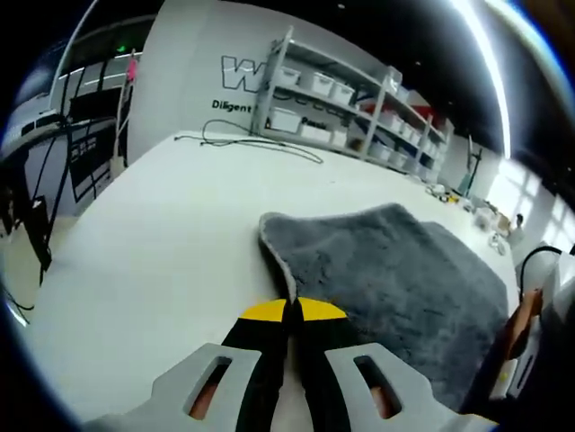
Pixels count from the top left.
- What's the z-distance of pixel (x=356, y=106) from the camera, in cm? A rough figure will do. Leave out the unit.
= 241
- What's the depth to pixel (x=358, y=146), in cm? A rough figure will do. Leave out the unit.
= 298
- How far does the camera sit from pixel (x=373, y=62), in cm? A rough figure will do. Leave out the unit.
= 233
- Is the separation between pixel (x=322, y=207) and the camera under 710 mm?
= yes
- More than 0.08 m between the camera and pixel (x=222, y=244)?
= yes
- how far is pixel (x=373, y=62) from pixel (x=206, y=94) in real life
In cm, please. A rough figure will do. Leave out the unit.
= 284
